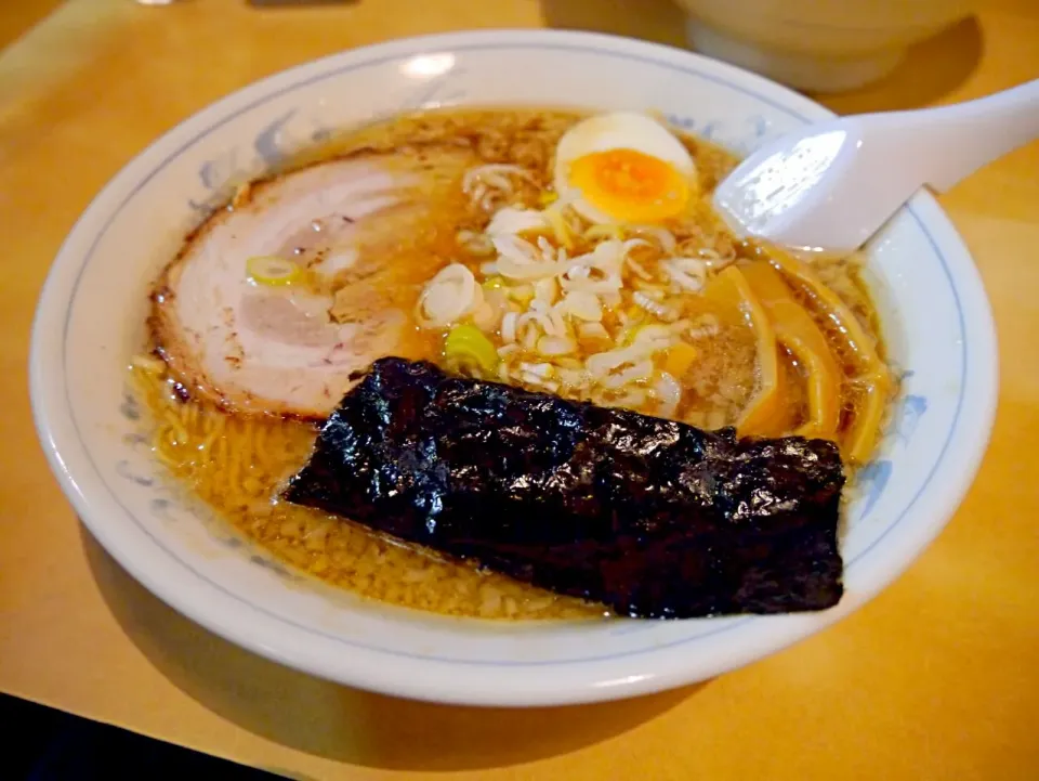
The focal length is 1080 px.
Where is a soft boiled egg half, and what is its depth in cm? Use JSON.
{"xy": [623, 169], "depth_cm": 29.8}
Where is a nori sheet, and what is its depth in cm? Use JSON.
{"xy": [583, 496], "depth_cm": 21.0}
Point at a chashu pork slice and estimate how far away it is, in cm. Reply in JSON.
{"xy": [328, 297], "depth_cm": 27.4}
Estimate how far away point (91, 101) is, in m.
0.343
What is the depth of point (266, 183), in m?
0.290
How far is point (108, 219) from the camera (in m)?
0.253
